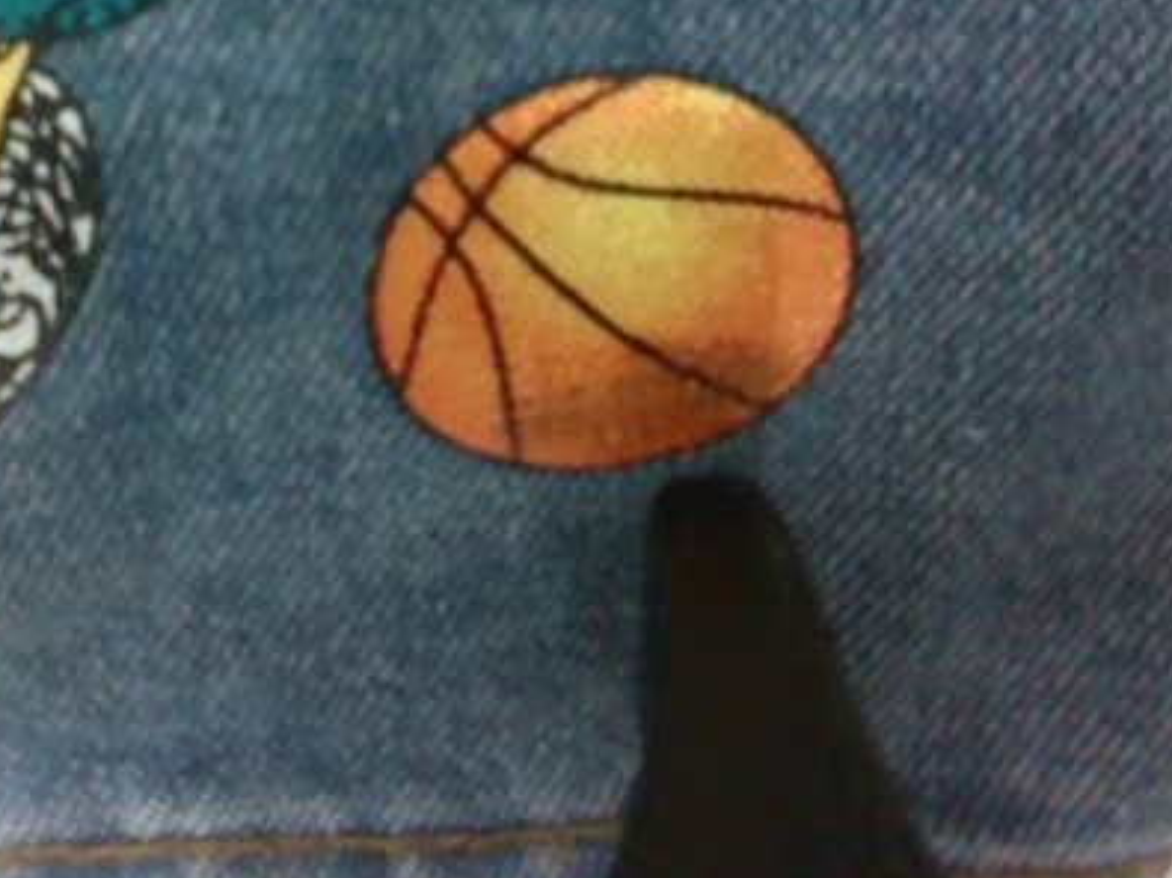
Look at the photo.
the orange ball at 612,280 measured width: 0.03 m
